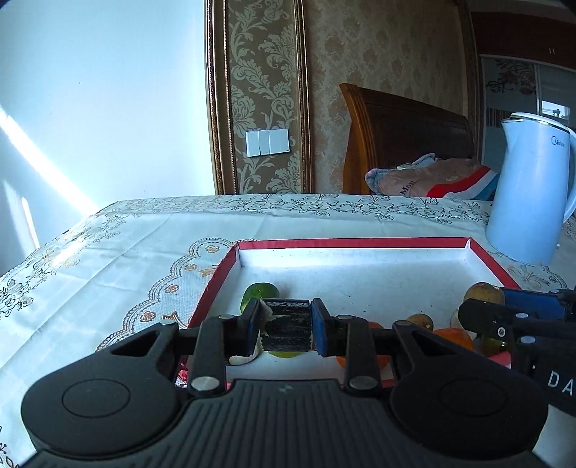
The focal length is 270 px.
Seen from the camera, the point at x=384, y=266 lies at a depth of 0.318m.
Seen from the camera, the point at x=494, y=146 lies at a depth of 2.533m.
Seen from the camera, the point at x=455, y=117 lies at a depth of 1.815m.
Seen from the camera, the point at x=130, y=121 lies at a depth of 0.694m.
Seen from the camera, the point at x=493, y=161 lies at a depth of 2.602m.
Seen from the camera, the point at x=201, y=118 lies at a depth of 0.789m.
